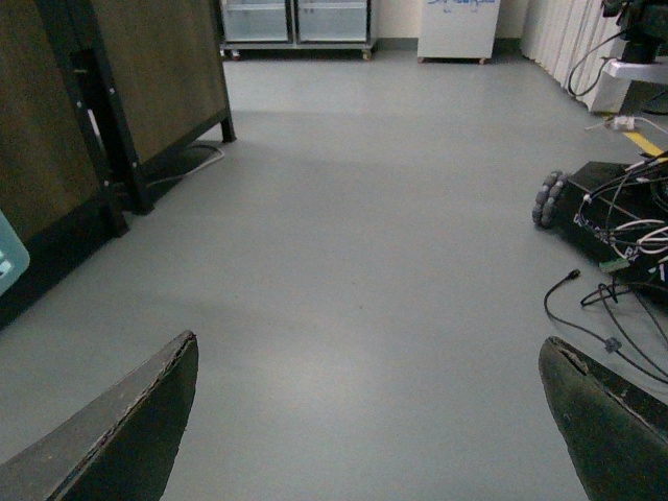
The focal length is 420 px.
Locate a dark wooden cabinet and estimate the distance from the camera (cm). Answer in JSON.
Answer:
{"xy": [104, 94], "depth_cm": 108.0}

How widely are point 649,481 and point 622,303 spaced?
1.009 metres

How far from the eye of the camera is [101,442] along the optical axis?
0.065 meters

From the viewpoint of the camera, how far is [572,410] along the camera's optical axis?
8.7cm

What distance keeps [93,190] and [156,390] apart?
1176 millimetres

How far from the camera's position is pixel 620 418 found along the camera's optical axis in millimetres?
74

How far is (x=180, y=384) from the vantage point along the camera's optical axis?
8.7cm

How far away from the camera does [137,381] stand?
0.078 m

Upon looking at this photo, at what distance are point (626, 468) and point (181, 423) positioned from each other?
0.087 meters

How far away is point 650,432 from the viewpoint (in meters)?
0.069

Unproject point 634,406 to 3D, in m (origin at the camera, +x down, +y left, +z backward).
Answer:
(0.027, -0.053, -0.073)

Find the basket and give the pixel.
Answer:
[9,256]

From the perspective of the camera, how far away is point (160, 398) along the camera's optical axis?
0.080 m

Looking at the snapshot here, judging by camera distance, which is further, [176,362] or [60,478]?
[176,362]

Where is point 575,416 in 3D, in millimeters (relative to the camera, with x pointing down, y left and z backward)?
(34, -50, -86)

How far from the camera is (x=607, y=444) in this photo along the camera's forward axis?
0.078 m

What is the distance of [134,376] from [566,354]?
9.0 cm

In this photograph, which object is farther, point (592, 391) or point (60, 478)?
point (592, 391)
